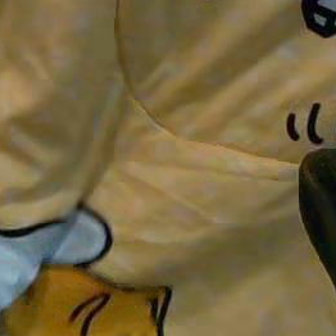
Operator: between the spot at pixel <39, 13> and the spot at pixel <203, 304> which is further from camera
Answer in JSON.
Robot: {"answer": "spot at pixel <203, 304>"}
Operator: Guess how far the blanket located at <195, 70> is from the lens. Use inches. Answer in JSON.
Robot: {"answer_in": 14.5}
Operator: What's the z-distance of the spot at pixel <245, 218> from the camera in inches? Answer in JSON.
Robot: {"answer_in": 15.4}
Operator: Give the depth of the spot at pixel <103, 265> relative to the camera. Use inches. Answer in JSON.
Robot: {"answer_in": 15.8}
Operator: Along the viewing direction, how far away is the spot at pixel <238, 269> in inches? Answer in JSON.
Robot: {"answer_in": 16.3}
